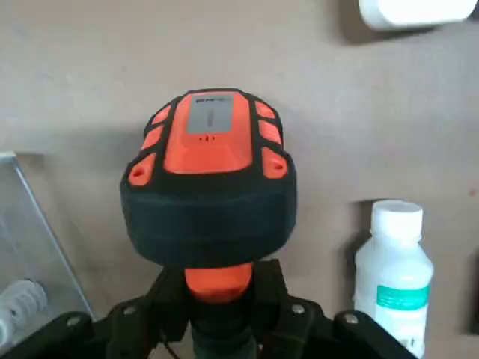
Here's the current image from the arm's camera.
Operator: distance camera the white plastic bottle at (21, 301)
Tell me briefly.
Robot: The white plastic bottle at (21, 301) sits about 206 millimetres away.
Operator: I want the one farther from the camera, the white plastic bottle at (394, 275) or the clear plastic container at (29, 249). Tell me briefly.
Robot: Looks like the clear plastic container.
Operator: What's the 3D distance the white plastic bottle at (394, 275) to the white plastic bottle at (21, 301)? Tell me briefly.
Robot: ~254 millimetres
